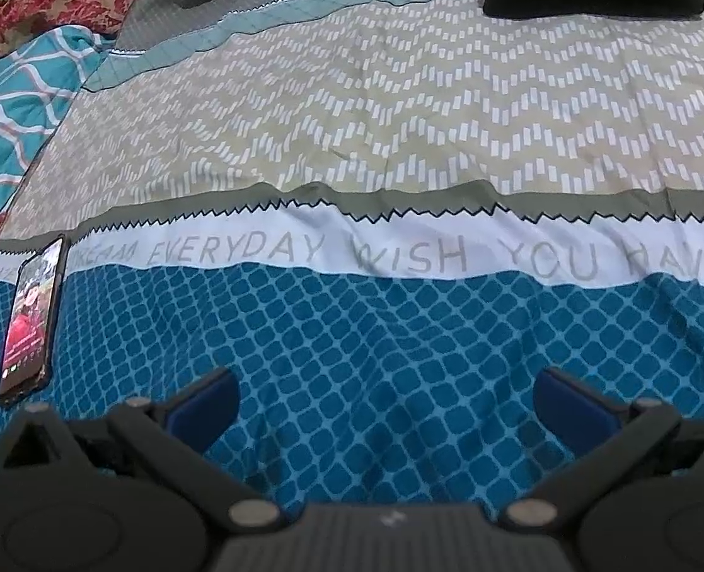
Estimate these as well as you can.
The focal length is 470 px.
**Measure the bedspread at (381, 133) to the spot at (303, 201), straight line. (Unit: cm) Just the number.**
7.4

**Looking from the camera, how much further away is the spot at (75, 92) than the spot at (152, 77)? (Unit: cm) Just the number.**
8.1

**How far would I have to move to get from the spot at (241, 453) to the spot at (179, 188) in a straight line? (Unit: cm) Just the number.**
21.6

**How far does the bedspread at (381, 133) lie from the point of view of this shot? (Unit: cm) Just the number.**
30.7

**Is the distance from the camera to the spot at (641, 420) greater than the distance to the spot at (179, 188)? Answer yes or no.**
no

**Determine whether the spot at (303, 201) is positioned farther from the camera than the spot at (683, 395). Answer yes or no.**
yes

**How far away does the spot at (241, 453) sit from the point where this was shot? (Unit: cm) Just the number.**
21.0

